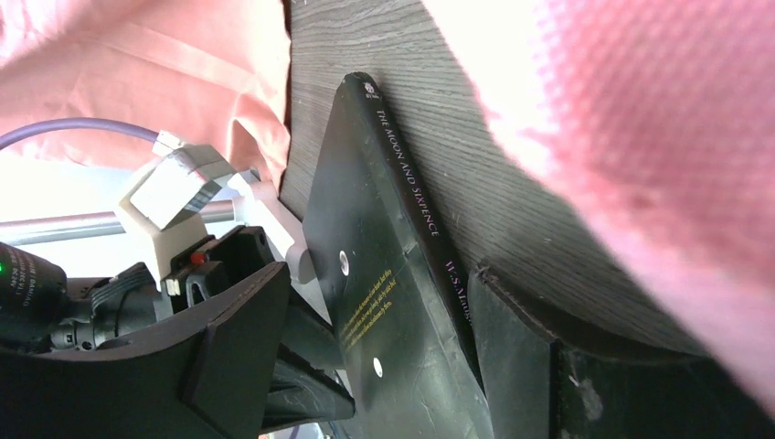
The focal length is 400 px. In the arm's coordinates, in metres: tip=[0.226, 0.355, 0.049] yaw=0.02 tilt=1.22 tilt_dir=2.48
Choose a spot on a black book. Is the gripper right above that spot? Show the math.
Black book: pixel (386, 260)
Going straight down, the gripper lands at: (417, 265)
Gap right in the image ≈ -0.026 m
Gap up in the image ≈ -0.005 m
Image right, in the arm's axes = (cos(yaw), sin(yaw)) = (cos(0.02), sin(0.02)) = (1.000, 0.020)
Image up, in the arm's axes = (-sin(yaw), cos(yaw)) = (-0.020, 1.000)
Move = gap right × image right + gap up × image up = -0.026 × (1.000, 0.020) + (-0.005) × (-0.020, 1.000) = (-0.026, -0.006) m
Goal = tip + move = (0.226, 0.355) + (-0.026, -0.006) = (0.200, 0.349) m
Length of the move = √((-0.026)² + (-0.006)²) = 0.027 m
Lined up (within 0.02 m)? 0.027 ≥ 0.02, so no
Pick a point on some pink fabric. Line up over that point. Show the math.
Pink fabric: pixel (163, 64)
Going straight down, the gripper lands at: (417, 265)
Gap right in the image ≈ -0.387 m
Gap up in the image ≈ 0.122 m
Image right, in the arm's axes = (cos(yaw), sin(yaw)) = (cos(0.02), sin(0.02)) = (1.000, 0.020)
Image up, in the arm's axes = (-sin(yaw), cos(yaw)) = (-0.020, 1.000)
Move = gap right × image right + gap up × image up = -0.387 × (1.000, 0.020) + 0.122 × (-0.020, 1.000) = (-0.389, 0.114) m
Goal = tip + move = (0.226, 0.355) + (-0.389, 0.114) = (-0.163, 0.469) m
Length of the move = √((-0.389)² + 0.114²) = 0.405 m
Lined up before the move (within 0.02 m)? 0.405 ≥ 0.02, so no
